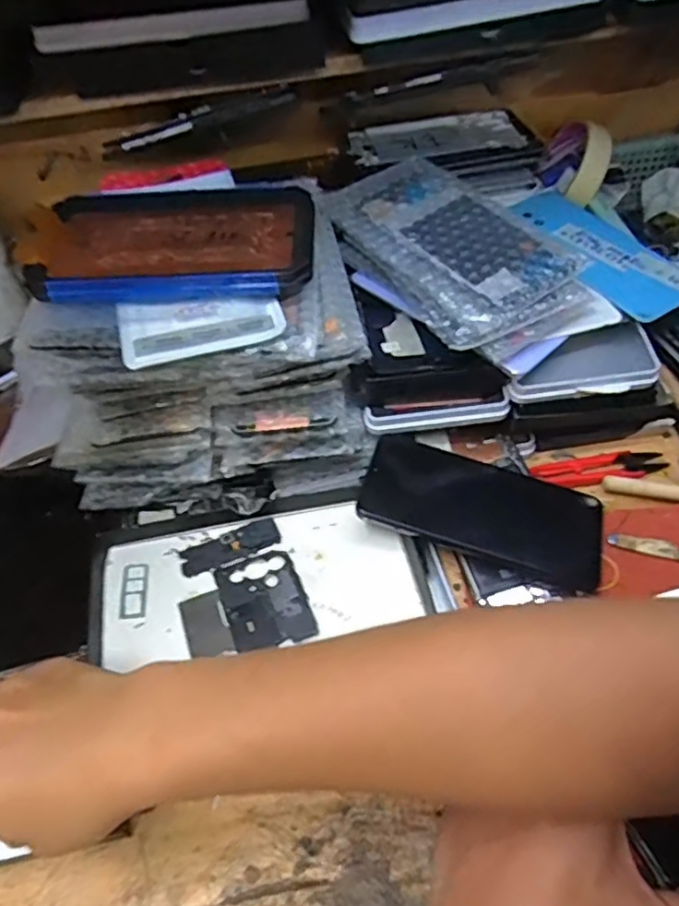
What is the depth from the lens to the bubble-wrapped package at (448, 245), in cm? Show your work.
Opposite edges: (380, 170), (533, 324)
True size across the view ≈ 15.3 cm
Apparent size = √((533 − 380)² + (324 − 170)²) = 217 px
Focal length ≈ 650 px
Distance = focal length × true size / apparent size = 650 × 15.3 / 217 = 45.8 cm
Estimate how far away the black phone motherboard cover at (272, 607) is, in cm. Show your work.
Opposite edges: (252, 557), (281, 646)
True size across the view ≈ 5.8 cm
Apparent size = √((281 − 252)² + (646 − 557)²) = 94 px
Distance = focal length × true size / apparent size = 650 × 5.8 / 94 = 40.1 cm
